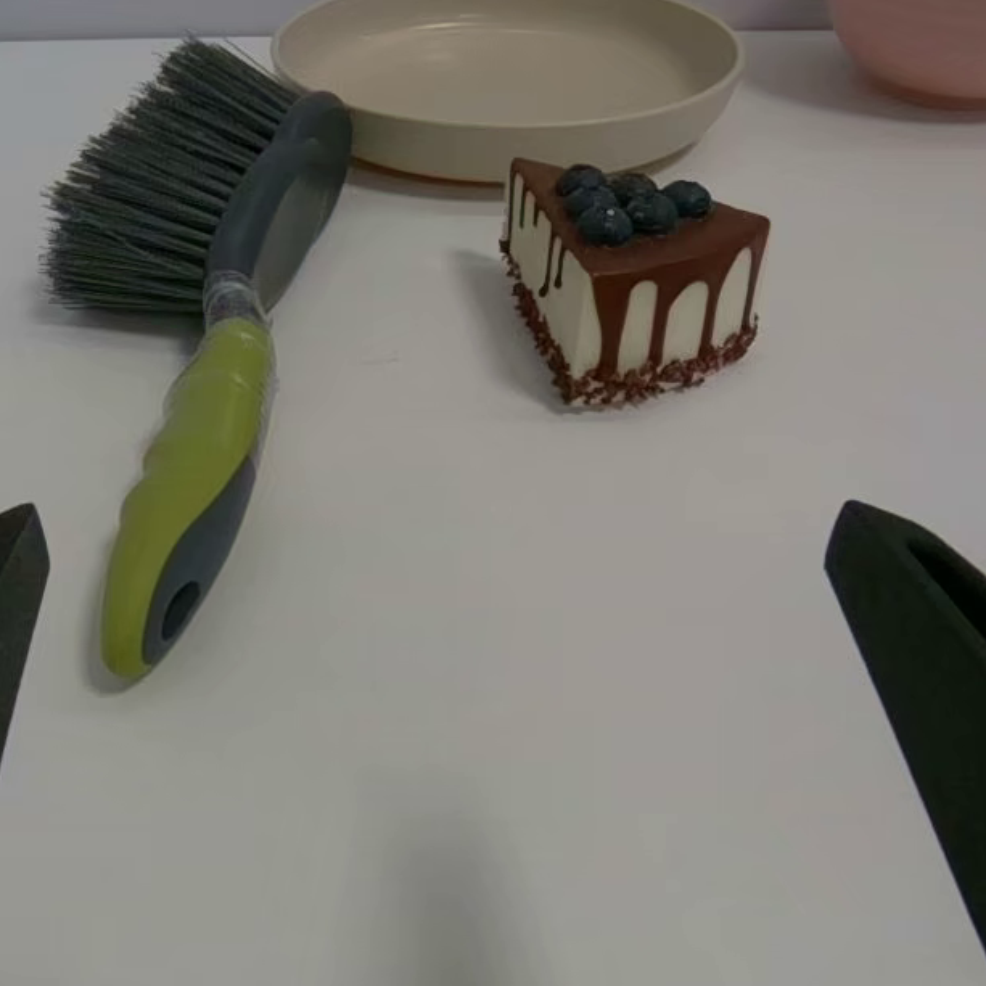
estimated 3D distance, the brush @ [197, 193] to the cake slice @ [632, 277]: 15.0 centimeters.
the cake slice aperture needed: 7.8 centimeters.
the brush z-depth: 34.5 centimeters.
